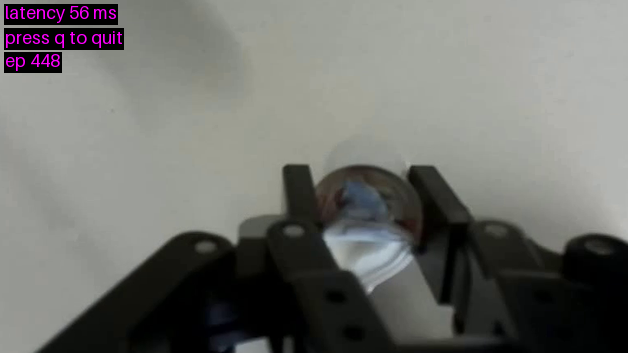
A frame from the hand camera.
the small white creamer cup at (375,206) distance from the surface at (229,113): 0.091 m.
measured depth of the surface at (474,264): 0.121 m.
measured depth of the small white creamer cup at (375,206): 0.161 m.
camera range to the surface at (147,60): 0.222 m.
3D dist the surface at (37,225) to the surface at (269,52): 0.126 m.
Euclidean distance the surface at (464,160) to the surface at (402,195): 0.084 m.
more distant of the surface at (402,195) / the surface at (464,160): The surface at (464,160).
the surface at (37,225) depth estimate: 0.248 m.
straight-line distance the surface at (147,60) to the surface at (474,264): 0.152 m.
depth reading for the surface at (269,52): 0.222 m.
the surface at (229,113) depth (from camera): 0.230 m.
